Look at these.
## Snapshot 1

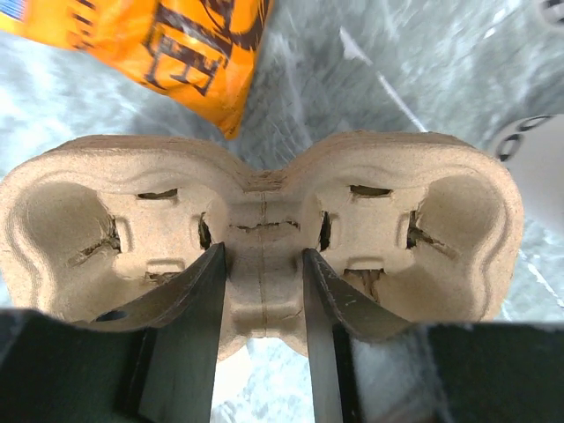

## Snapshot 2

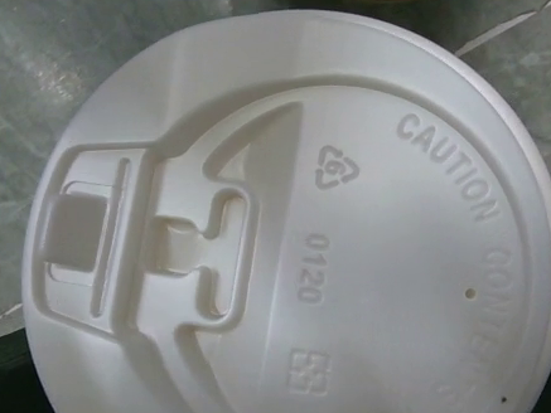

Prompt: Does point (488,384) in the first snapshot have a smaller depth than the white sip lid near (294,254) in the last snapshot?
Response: yes

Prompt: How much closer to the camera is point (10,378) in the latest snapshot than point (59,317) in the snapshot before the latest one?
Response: 7.5 centimetres

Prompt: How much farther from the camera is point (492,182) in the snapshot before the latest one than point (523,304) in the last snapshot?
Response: 6.3 centimetres

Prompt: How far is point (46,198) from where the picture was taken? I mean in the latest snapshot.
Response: 8.3 centimetres

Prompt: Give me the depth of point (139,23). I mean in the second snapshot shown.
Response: 20.8 centimetres

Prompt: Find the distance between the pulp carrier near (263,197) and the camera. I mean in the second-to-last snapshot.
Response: 13.5 centimetres

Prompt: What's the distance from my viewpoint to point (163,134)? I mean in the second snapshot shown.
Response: 8.2 centimetres

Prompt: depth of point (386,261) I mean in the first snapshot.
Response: 18.9 centimetres

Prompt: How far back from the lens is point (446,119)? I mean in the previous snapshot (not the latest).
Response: 23.6 centimetres

